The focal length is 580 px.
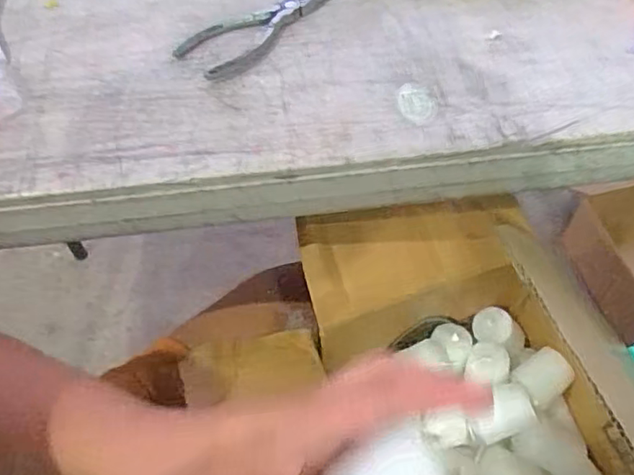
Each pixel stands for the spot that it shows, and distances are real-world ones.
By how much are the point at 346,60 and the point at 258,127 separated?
0.291ft

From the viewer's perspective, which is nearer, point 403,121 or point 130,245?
point 403,121

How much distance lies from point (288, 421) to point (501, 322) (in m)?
0.331

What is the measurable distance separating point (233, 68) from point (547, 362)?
353mm

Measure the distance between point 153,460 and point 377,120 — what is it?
236 mm

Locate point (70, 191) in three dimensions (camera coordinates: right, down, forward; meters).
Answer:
(-0.149, -0.029, 0.355)

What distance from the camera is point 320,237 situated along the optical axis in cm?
43.9

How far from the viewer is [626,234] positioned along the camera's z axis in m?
1.170

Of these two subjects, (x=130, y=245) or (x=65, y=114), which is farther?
(x=130, y=245)

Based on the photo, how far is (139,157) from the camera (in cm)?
36.4

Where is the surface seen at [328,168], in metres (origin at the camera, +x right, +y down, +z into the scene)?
(0.008, -0.044, 0.359)

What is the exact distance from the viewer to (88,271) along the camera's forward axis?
3.974 feet

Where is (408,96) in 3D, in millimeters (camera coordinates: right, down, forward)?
(63, -97, 385)

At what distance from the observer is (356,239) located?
44.3 cm

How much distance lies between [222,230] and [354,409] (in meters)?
0.950

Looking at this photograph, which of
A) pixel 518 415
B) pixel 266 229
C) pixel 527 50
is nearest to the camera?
pixel 527 50

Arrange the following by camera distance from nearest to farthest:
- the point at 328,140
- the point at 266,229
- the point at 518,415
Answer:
the point at 328,140, the point at 518,415, the point at 266,229

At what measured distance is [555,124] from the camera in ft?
1.209

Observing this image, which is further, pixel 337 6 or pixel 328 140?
pixel 337 6

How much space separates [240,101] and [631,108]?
0.264m

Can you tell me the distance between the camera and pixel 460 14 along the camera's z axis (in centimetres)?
43.9

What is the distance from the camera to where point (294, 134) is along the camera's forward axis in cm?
36.9

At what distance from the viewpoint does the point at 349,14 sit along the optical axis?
44.1cm
